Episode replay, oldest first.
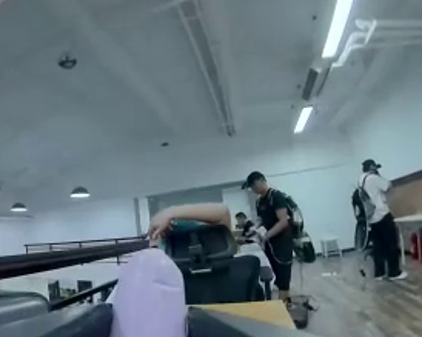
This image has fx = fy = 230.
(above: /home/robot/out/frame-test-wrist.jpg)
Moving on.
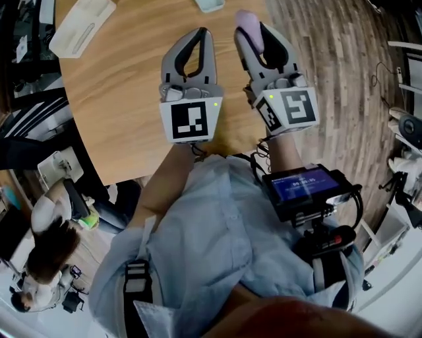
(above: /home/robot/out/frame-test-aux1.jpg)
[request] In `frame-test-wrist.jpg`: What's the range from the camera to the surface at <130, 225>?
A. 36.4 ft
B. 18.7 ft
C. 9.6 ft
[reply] B
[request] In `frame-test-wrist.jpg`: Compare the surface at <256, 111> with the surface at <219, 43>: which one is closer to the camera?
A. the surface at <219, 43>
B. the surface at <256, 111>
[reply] A
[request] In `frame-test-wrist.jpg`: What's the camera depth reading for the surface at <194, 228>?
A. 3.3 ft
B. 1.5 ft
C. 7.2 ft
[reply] A
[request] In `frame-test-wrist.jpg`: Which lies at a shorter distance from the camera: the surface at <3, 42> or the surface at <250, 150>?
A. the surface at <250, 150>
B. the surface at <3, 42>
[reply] B
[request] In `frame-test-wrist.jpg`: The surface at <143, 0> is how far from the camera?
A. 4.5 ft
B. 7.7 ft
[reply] B
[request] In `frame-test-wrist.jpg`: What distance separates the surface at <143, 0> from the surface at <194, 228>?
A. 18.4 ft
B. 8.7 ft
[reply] B
